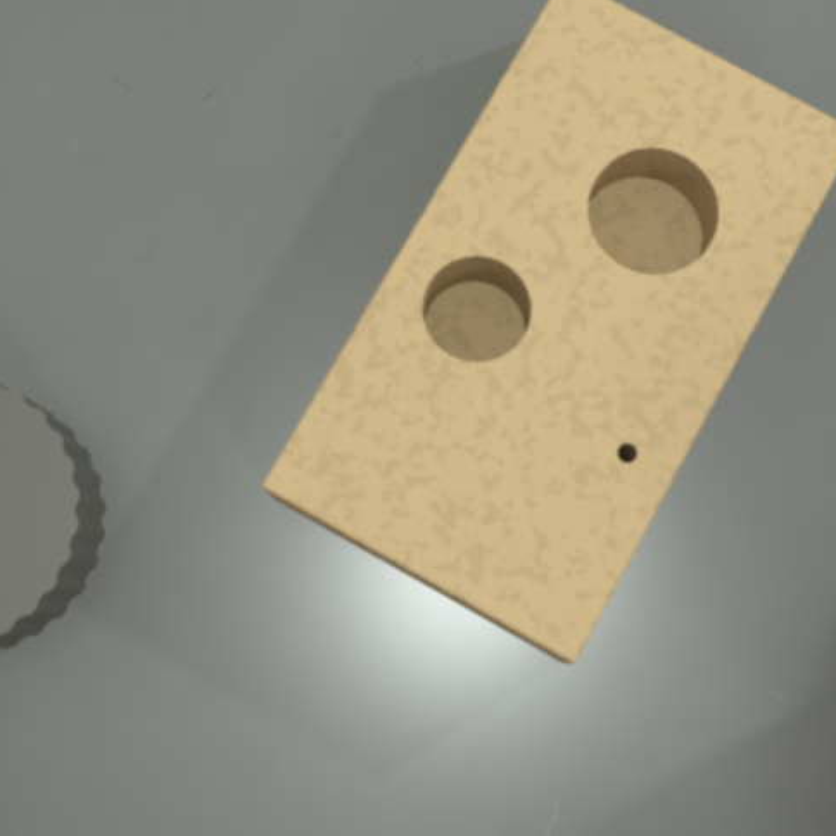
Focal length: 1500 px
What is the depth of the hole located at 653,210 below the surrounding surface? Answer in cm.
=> 2 cm
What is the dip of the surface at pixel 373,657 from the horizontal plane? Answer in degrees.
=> 0°
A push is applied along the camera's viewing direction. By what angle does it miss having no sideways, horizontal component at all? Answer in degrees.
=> 9°
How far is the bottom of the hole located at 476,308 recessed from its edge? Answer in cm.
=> 2 cm
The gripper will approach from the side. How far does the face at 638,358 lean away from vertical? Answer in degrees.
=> 90°
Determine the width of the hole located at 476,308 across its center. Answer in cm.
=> 2 cm
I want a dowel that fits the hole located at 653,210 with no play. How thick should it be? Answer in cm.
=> 3 cm
